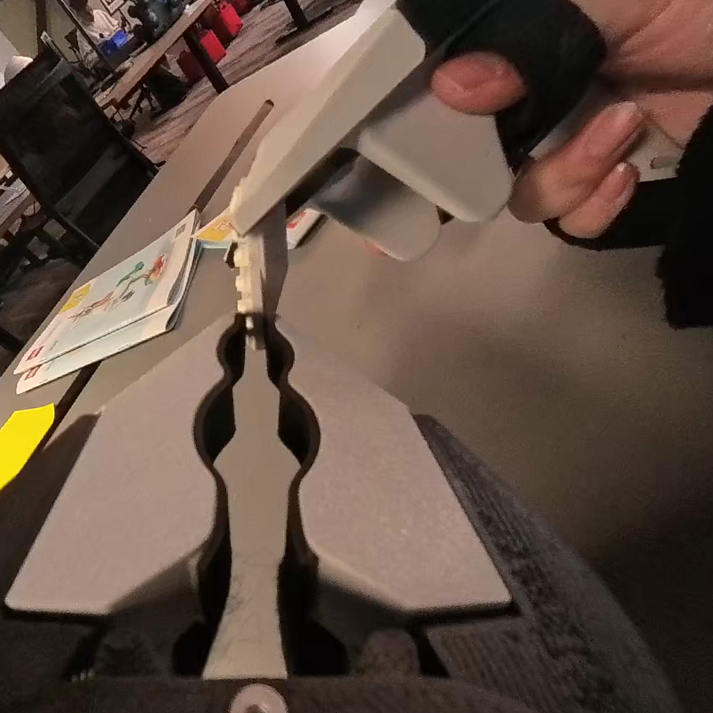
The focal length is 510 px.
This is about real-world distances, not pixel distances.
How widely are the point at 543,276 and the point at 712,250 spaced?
62 millimetres

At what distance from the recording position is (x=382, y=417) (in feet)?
0.322

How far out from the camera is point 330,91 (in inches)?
5.22

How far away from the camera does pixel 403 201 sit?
0.194m

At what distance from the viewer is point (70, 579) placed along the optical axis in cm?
6.0

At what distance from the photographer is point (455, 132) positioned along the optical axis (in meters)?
0.150

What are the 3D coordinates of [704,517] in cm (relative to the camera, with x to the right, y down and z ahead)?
(8.2, 4.0, 14.3)

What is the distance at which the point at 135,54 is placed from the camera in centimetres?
301.8

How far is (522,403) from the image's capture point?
0.605 ft

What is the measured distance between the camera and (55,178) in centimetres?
174.0

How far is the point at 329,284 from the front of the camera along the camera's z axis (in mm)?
281

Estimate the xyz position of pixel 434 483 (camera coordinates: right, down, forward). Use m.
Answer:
(0.011, 0.021, 0.085)

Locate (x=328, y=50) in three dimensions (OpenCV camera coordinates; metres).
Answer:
(-0.040, -0.330, 0.568)
